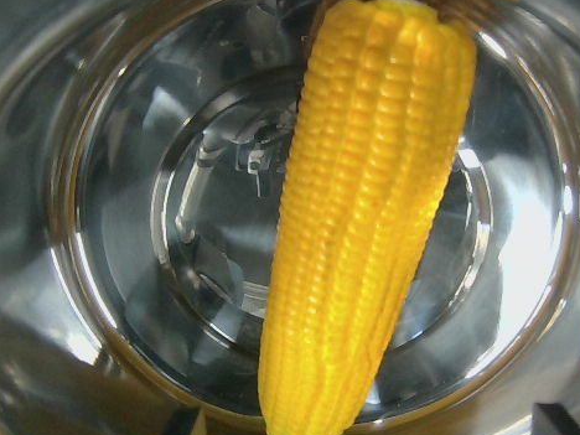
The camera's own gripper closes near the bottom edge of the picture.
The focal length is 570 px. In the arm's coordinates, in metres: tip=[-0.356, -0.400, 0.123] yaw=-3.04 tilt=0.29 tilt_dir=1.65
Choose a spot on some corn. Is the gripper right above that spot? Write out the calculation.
Corn: at (388, 77)
Where the gripper would land: (357, 359)
Error right in the image ≈ 0.006 m
Error up in the image ≈ 0.091 m
Image right, in the arm's axes = (cos(yaw), sin(yaw)) = (cos(-3.04), sin(-3.04)) = (-0.995, -0.101)
Image up, in the arm's axes = (-sin(yaw), cos(yaw)) = (0.101, -0.995)
Move = error right × image right + error up × image up = 0.006 × (-0.995, -0.101) + 0.091 × (0.101, -0.995) = (0.003, -0.091) m
Goal = tip + move = (-0.356, -0.400) + (0.003, -0.091) = (-0.353, -0.491) m
Length of the move = √(0.003² + (-0.091)²) = 0.091 m
Lined up (within 0.02 m)? 0.091 ≥ 0.02, so no
